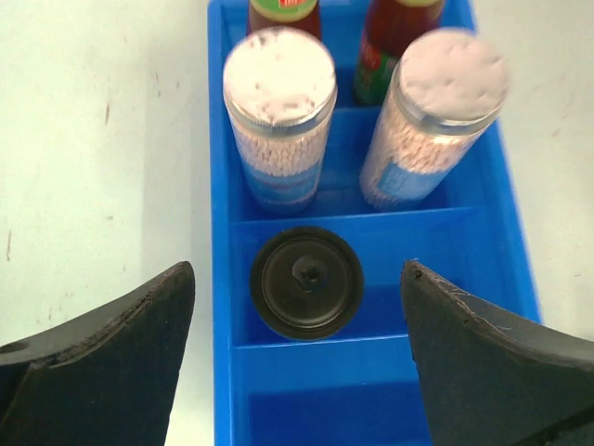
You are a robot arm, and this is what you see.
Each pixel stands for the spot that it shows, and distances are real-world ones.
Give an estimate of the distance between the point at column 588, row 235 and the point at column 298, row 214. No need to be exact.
The distance is about 255 millimetres.

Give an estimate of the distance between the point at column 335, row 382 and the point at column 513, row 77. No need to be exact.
The distance is about 329 millimetres.

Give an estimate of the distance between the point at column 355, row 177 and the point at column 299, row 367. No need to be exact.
The distance is about 163 millimetres.

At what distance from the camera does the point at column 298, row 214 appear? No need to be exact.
The camera is 338 millimetres from the point at column 298, row 214.

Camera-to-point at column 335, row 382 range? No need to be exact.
Somewhere near 303 millimetres.

